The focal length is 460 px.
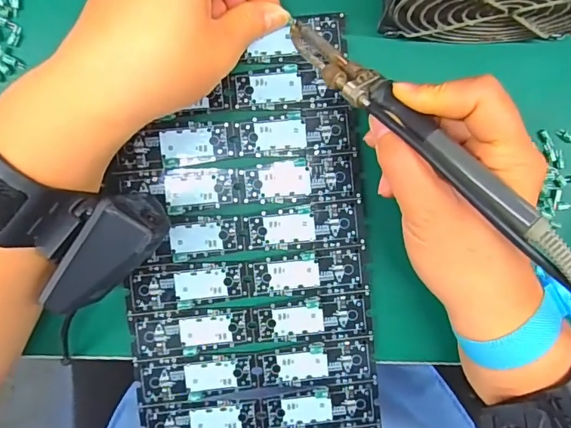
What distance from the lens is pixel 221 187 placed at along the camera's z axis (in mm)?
287

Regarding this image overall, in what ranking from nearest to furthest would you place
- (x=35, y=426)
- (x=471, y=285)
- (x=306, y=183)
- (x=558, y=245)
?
(x=558, y=245), (x=471, y=285), (x=306, y=183), (x=35, y=426)

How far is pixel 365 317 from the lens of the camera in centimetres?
28.9

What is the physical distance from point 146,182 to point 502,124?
0.676 feet

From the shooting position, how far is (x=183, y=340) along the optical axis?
29.7 cm

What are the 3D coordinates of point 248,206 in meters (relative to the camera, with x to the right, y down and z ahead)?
(-0.022, -0.005, 0.286)

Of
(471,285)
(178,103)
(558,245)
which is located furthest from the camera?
(178,103)

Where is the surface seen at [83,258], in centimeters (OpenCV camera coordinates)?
(-9.6, 2.1, 23.5)

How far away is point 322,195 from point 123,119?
11.9cm

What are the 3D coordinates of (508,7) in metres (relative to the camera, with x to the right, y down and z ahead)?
(0.112, -0.104, 0.211)

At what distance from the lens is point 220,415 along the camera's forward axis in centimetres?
30.4

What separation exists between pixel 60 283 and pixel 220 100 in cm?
13.1

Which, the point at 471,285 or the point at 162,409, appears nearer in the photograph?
the point at 471,285

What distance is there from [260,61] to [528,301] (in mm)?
203

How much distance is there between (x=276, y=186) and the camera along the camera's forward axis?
0.930 feet

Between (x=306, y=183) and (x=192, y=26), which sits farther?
(x=306, y=183)

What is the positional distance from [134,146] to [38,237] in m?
0.077

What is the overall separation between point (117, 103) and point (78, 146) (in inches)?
1.02

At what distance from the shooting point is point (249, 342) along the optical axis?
29.7 cm

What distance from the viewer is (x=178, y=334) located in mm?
298

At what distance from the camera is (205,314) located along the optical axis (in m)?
0.296

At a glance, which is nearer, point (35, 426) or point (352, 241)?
point (352, 241)

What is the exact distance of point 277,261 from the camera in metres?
0.289
